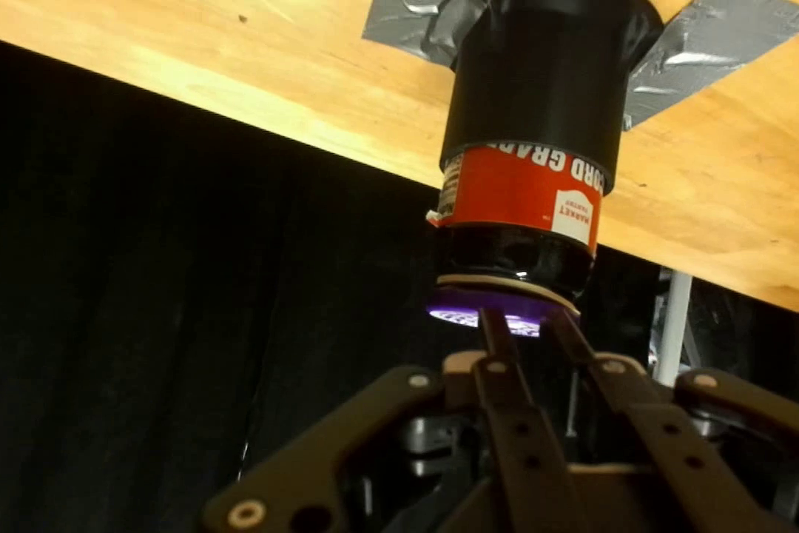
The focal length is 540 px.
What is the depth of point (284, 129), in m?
0.427
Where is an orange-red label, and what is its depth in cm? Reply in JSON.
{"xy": [528, 186], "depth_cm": 20.8}
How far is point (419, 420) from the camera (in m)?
0.115
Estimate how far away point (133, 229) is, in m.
0.659
